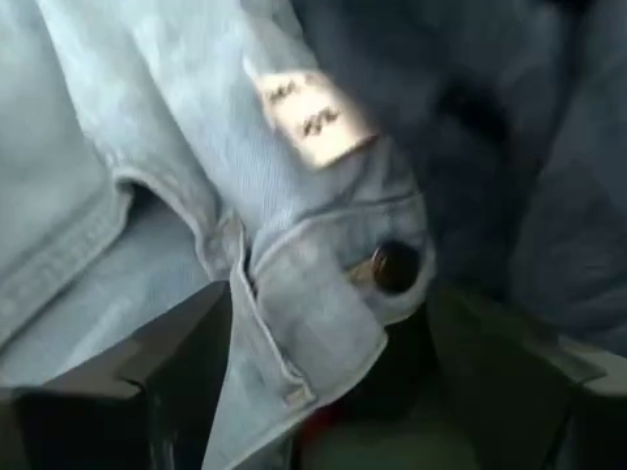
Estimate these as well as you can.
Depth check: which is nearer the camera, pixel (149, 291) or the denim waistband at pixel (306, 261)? denim waistband at pixel (306, 261)
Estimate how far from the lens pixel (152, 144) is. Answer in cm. 12.7
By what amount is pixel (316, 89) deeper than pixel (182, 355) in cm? 4.4
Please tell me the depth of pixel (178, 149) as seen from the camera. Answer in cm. 13.0
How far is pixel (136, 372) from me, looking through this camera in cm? 6.0
